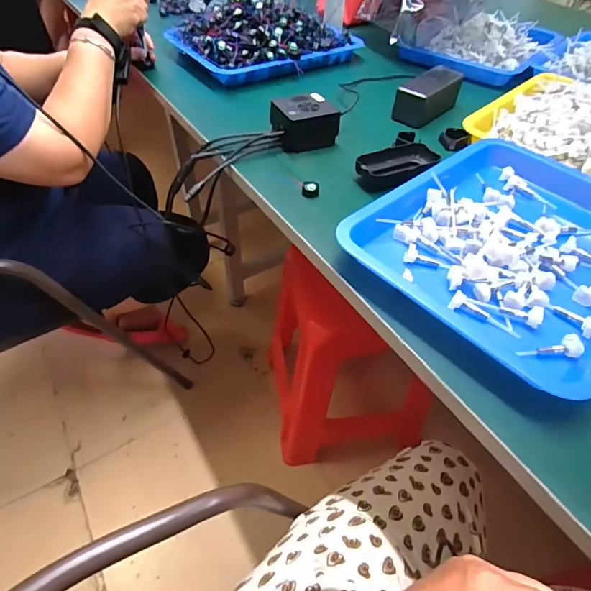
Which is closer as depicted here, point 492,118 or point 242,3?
point 492,118

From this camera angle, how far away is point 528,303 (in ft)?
1.249

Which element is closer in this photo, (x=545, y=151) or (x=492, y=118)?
(x=545, y=151)

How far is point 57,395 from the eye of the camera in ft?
3.669

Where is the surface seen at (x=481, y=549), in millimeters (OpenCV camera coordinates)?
(224, 307, 492)

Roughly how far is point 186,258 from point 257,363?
1.429ft

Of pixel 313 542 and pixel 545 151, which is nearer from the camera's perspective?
pixel 313 542

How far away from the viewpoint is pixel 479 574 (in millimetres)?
227

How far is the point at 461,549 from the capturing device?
473mm

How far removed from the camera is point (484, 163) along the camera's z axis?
0.544 m

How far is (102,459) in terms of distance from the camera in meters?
1.001

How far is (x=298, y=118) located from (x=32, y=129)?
14.12 inches

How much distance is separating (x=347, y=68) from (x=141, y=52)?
383mm

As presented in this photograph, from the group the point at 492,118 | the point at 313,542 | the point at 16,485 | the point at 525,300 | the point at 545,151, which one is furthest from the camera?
the point at 16,485

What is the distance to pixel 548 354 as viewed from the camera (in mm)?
350

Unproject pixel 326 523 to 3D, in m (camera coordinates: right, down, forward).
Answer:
(0.036, 0.265, 0.475)

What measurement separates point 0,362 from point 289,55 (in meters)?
1.142

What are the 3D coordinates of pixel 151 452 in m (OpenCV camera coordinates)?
(-0.356, 0.388, 1.005)

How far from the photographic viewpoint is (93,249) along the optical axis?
744 mm

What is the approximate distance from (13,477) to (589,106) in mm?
1362

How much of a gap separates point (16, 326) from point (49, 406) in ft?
1.350

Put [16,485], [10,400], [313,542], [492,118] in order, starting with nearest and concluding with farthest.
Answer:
[313,542]
[492,118]
[16,485]
[10,400]

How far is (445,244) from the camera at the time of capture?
43.1cm
